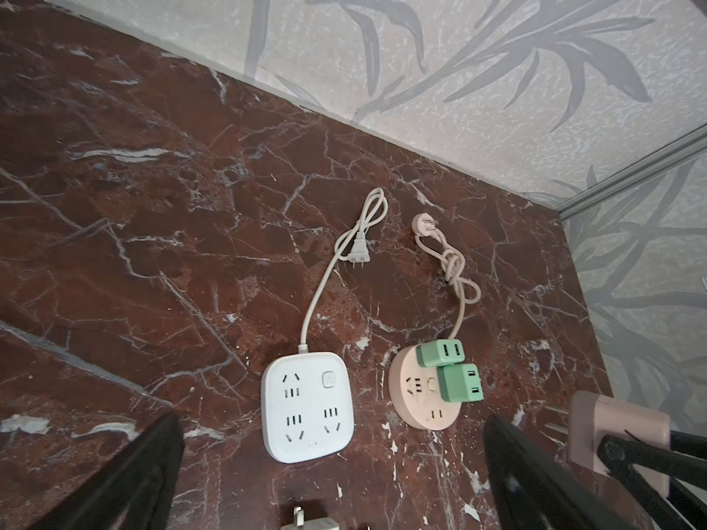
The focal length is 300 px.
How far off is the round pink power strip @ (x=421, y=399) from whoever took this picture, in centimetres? It's 38.7 centimetres away.
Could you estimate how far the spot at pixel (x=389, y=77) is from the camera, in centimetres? Roughly 51.7 centimetres.
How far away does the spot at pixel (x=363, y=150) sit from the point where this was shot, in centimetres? 54.3 centimetres.
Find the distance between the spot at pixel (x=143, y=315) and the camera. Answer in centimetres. 30.3 centimetres from the camera.
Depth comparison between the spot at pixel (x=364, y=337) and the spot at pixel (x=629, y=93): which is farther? The spot at pixel (x=629, y=93) is the more distant one.
